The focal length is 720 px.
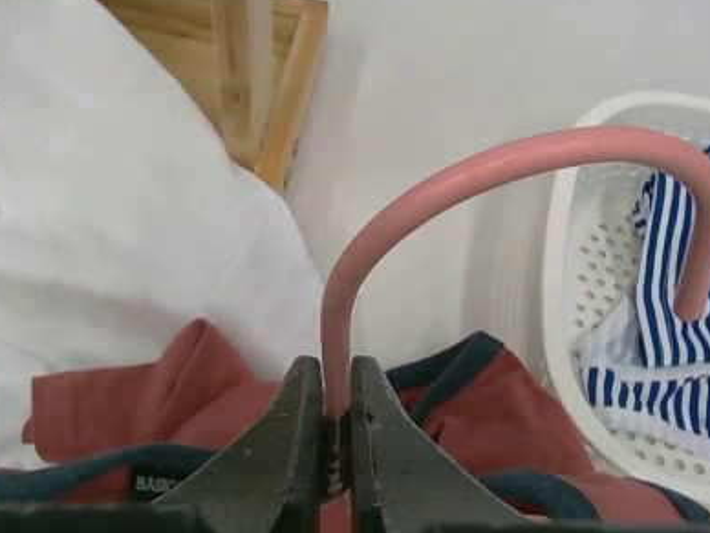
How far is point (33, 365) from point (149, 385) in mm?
72

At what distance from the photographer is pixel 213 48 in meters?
0.508

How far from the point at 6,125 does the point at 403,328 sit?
254 millimetres

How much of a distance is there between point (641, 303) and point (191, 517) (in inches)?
17.29

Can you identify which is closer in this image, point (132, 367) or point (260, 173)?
point (132, 367)

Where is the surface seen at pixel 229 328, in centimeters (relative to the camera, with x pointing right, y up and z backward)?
(-6.5, -3.2, -37.3)

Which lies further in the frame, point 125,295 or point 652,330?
point 652,330

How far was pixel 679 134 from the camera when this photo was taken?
44.4 cm

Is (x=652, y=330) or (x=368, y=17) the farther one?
(x=368, y=17)

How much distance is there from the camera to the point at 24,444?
37.2 centimetres

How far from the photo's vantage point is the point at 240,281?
1.249ft

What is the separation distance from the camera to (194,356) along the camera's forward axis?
1.154ft

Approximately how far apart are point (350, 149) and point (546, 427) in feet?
0.800

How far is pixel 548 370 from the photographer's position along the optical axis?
0.344m

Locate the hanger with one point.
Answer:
(504, 163)

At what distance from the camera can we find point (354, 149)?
1.626ft

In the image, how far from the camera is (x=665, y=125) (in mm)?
438

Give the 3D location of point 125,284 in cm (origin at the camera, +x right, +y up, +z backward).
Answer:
(-12.1, -1.0, -37.9)
